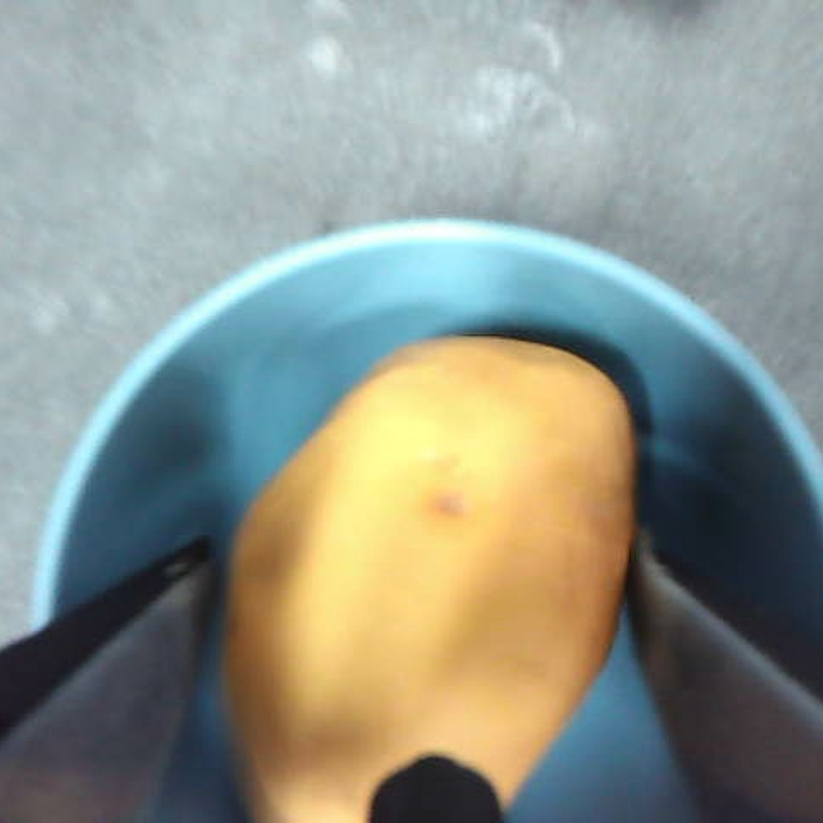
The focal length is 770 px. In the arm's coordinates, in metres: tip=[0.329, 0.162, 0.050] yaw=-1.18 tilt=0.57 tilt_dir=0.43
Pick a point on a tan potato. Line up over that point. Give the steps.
Tan potato: pixel (443, 516)
Where the gripper would land: (421, 558)
Offset right in the image ≈ 0.003 m
Offset up in the image ≈ 0.005 m
Image right, in the arm's axes = (cos(yaw), sin(yaw)) = (cos(-1.18), sin(-1.18)) = (0.381, -0.925)
Image up, in the arm's axes = (-sin(yaw), cos(yaw)) = (0.925, 0.381)
Move = offset right · image right + offset up · image up = 0.003 · (0.381, -0.925) + 0.005 · (0.925, 0.381) = (0.006, -0.001) m
Target = tip + move = (0.329, 0.162) + (0.006, -0.001) = (0.335, 0.161) m
Length of the move = √(0.006² + (-0.001)²) = 0.006 m
Lined up before the move (within 0.02 m)? 0.006 < 0.02, so yes
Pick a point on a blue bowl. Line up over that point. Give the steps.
Blue bowl: pixel (376, 292)
Where the gripper would land: (421, 558)
Offset right in the image ≈ -0.008 m
Offset up in the image ≈ 0.046 m
Image right, in the arm's axes = (cos(yaw), sin(yaw)) = (cos(-1.18), sin(-1.18)) = (0.381, -0.925)
Image up, in the arm's axes = (-sin(yaw), cos(yaw)) = (0.925, 0.381)
Move = offset right · image right + offset up · image up = -0.008 · (0.381, -0.925) + 0.046 · (0.925, 0.381) = (0.040, 0.025) m
Target = tip + move = (0.329, 0.162) + (0.040, 0.025) = (0.369, 0.187) m
Length of the move = √(0.040² + 0.025²) = 0.047 m
Lined up before the move (within 0.02 m)? 0.047 ≥ 0.02, so no
